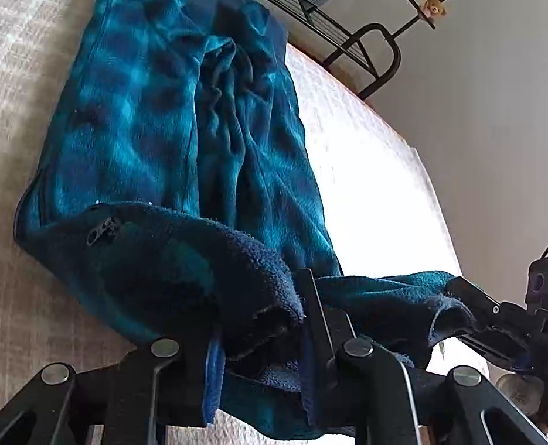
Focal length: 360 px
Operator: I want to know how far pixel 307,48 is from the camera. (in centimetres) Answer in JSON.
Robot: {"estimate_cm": 153.7}
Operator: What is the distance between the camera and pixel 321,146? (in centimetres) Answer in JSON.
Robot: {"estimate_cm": 54.4}
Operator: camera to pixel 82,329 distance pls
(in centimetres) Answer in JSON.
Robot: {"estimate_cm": 20.8}
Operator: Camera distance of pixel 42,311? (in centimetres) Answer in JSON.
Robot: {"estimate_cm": 19.4}
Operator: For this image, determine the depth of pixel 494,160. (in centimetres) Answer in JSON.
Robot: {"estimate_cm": 122.8}
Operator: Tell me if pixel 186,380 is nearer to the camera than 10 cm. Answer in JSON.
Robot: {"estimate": true}
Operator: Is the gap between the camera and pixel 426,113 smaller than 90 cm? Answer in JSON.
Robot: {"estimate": false}
